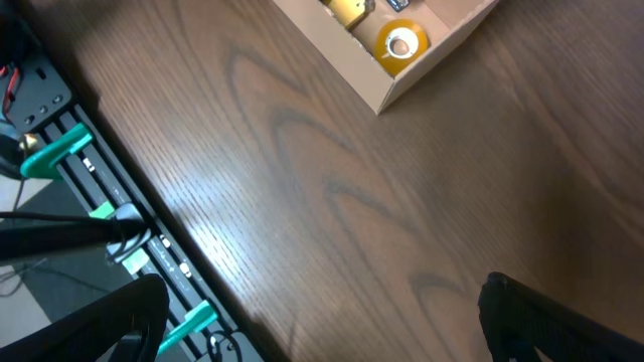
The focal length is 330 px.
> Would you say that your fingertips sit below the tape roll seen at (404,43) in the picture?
yes
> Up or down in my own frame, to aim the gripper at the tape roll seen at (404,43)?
up
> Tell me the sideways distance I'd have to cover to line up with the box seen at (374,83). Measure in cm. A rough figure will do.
right by 5 cm
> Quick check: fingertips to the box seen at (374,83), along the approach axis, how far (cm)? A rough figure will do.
roughly 24 cm
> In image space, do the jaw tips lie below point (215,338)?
no
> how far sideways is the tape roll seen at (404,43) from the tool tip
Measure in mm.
right by 91 mm
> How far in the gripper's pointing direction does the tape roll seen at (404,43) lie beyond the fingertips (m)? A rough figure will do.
roughly 0.32 m
